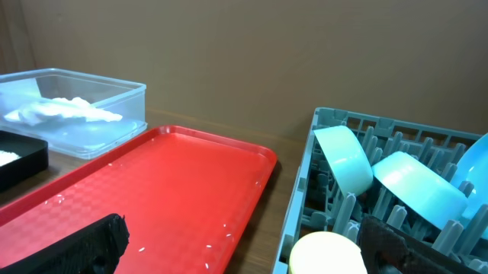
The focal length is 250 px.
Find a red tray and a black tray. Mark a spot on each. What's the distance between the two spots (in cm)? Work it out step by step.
Red tray: at (180, 180), depth ≈ 43.3 cm
Black tray: at (24, 167), depth ≈ 38.8 cm
Gap across the image ≈ 23.8 cm
Depth gap = 43.3 − 38.8 = 4.5 cm
Total distance = √(gap across the image² + depth gap²) = √(23.8² + 4.5²) = 24.2 cm
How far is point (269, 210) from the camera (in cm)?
38.7
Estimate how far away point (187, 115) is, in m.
0.723
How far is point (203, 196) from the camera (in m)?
0.398
